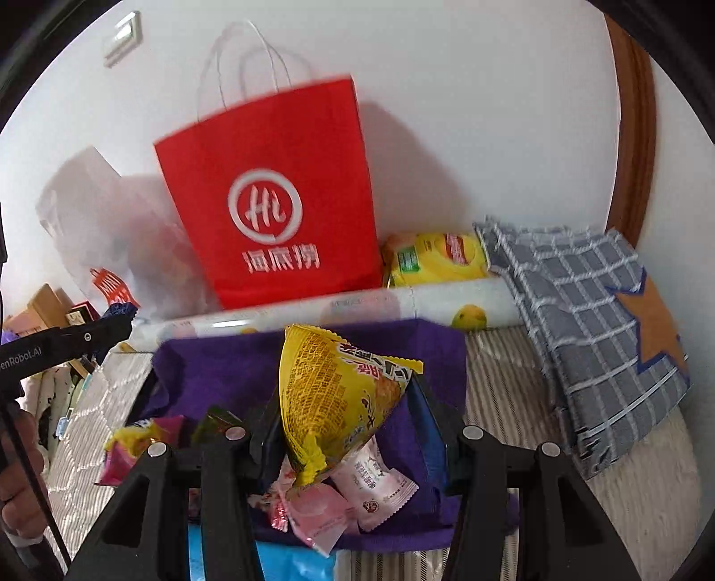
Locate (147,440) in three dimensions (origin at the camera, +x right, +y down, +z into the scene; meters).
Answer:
(-0.184, 0.117, 0.174)

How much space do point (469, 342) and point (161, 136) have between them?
0.522m

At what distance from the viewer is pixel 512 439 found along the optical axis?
0.196 m

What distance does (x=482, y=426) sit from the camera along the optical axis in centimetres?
21.3

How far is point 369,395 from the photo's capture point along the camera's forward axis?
0.097m

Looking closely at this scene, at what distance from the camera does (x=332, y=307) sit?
11.57 inches

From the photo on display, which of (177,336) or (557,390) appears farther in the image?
(177,336)

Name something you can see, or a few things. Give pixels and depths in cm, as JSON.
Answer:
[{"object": "yellow snack bag", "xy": [333, 402], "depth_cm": 8.7}, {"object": "purple cloth", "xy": [224, 371], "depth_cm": 29.8}]

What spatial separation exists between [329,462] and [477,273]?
0.320m

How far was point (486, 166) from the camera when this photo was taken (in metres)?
0.320

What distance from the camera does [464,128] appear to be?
11.28 inches

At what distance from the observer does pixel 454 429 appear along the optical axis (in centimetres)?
7.8

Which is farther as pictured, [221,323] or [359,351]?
[221,323]

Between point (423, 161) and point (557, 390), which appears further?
point (423, 161)

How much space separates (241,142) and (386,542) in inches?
13.73

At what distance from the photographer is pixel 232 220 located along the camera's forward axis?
0.278 meters

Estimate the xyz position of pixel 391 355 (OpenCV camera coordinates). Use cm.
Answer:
(3.9, 4.6, 27.8)

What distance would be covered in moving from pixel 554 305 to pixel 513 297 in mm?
65
